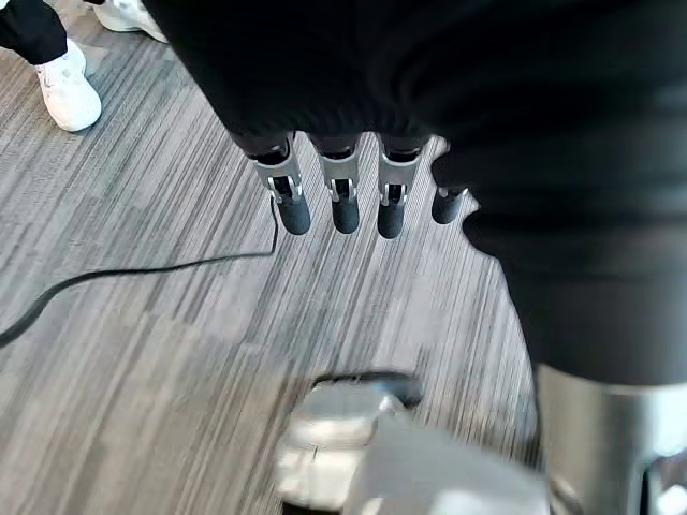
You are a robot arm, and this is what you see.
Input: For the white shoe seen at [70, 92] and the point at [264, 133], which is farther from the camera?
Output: white shoe seen at [70, 92]
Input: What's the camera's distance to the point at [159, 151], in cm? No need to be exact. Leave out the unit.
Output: 73
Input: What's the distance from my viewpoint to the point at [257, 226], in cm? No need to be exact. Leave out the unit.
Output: 69
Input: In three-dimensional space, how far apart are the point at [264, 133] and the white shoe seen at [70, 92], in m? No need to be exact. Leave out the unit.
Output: 0.92
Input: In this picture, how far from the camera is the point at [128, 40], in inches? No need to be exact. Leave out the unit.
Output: 32
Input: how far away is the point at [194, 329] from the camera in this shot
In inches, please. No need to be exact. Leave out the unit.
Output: 25
